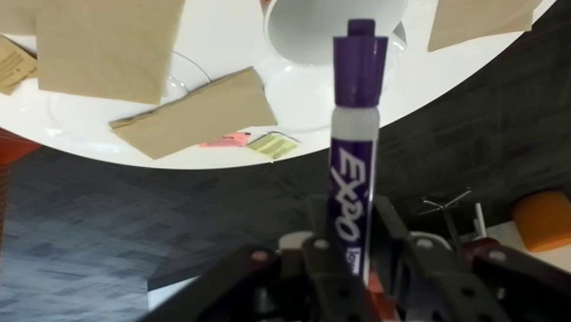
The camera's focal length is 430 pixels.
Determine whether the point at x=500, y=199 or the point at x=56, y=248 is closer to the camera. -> the point at x=56, y=248
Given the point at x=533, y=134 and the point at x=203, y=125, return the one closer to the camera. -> the point at x=203, y=125
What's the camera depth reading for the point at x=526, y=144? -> 2.80 m
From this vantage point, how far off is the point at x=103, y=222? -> 2.58 m
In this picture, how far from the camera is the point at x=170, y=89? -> 0.43 m
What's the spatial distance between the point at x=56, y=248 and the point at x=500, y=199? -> 3.50 m
